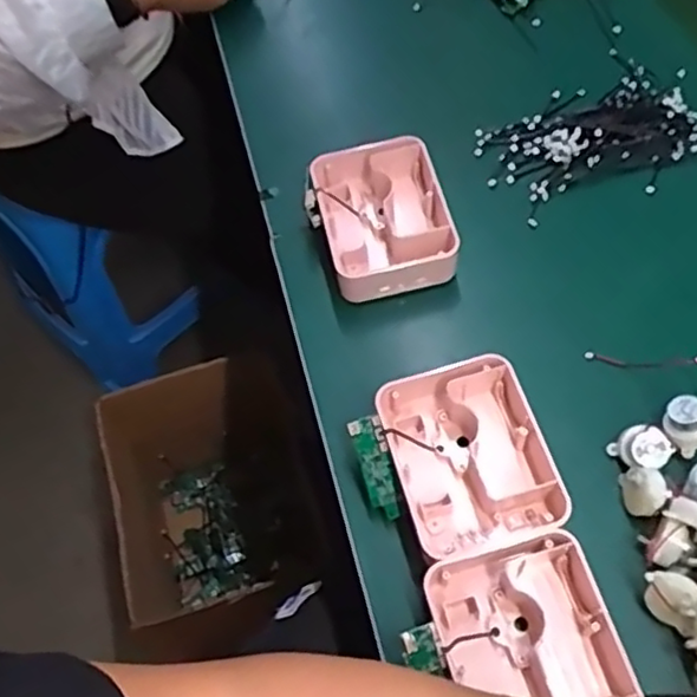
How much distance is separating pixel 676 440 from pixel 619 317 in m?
0.12

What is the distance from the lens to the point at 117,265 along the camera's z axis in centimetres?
116.8

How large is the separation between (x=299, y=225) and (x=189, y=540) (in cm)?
73.6

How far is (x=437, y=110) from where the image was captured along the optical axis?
0.84 meters

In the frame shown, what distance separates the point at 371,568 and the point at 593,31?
546 millimetres

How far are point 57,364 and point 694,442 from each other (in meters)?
1.17

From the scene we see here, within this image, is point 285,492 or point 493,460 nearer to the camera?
point 493,460

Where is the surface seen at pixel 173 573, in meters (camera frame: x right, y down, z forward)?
(-0.279, 0.358, 1.175)

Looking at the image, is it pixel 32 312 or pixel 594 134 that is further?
pixel 32 312

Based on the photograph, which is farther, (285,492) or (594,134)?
(285,492)

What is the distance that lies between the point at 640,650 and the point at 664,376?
0.612 ft

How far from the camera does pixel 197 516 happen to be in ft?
3.99

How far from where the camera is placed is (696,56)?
66.6 cm

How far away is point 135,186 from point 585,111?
615mm

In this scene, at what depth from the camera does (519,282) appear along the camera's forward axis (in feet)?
1.96

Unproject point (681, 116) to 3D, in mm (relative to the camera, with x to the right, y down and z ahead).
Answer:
(292, -204, 647)

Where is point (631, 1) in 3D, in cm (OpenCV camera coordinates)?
(28.1, -34.5, 73.3)

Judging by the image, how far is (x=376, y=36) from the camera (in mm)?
817

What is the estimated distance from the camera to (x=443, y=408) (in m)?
0.54

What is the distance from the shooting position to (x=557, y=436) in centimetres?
53.2

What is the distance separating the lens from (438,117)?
0.84 meters

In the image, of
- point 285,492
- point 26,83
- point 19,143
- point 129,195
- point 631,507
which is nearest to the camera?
point 631,507

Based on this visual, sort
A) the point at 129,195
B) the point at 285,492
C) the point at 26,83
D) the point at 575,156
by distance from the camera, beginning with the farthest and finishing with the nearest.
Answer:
the point at 285,492
the point at 129,195
the point at 26,83
the point at 575,156
